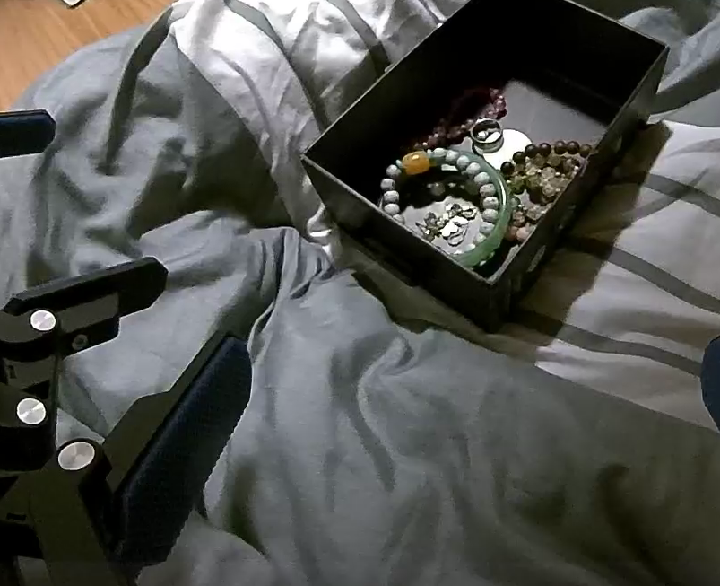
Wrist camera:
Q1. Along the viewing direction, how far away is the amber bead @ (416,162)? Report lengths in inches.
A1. 11.7

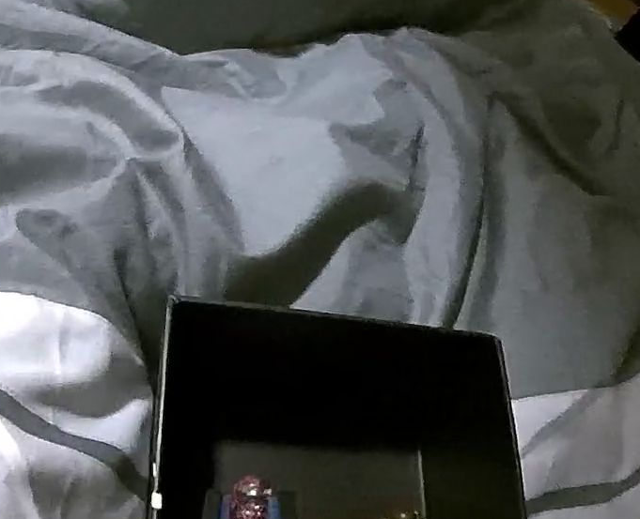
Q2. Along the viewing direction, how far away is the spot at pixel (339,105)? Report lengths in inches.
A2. 11.3

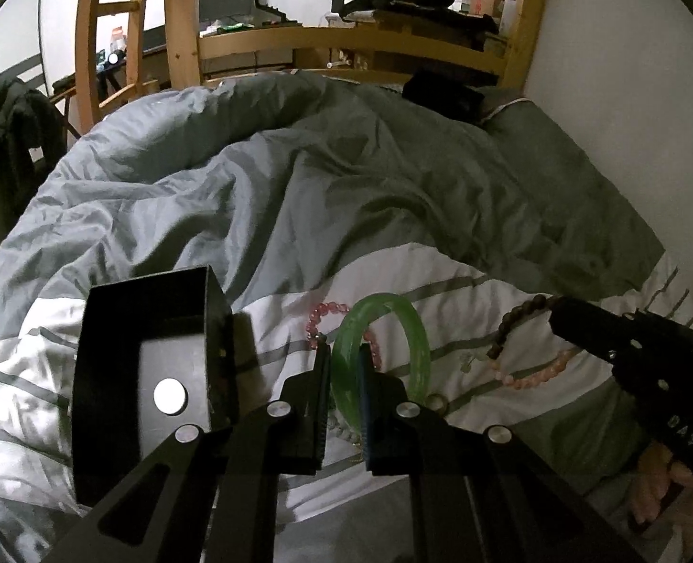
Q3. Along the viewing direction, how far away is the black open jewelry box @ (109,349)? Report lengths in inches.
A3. 7.0

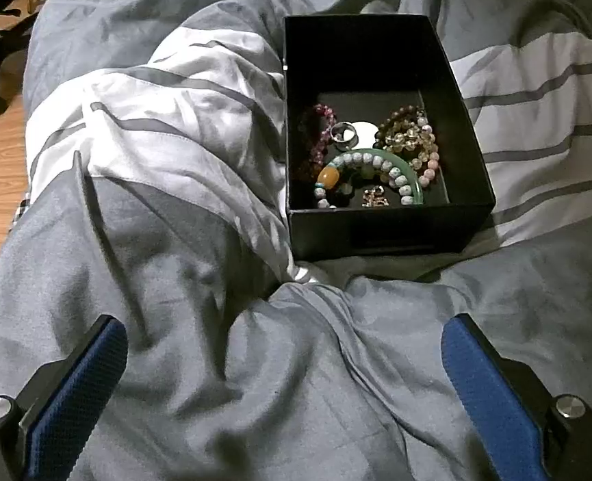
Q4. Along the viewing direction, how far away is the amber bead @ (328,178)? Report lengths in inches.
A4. 10.7

